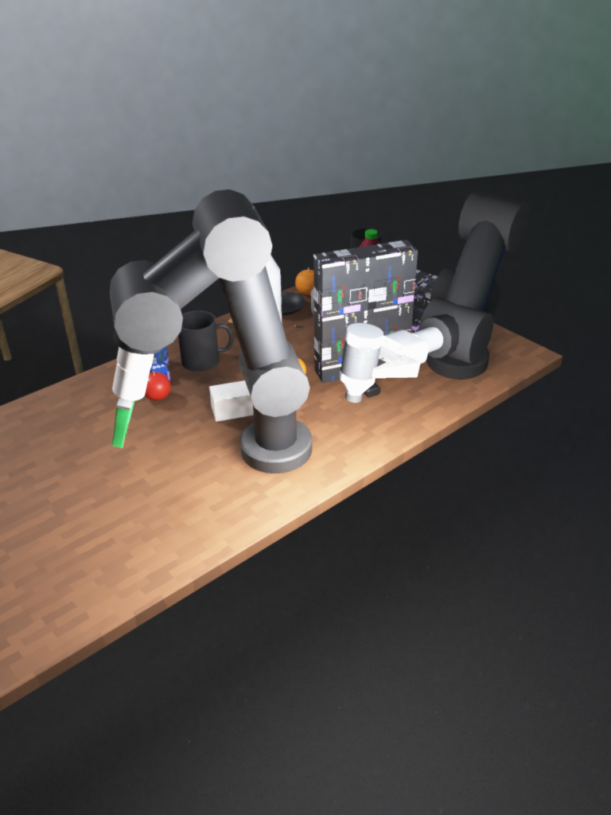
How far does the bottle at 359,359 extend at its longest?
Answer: roughly 0.5ft
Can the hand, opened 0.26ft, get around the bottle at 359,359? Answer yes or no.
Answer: yes
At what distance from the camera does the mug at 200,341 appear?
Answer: roughly 5.6ft
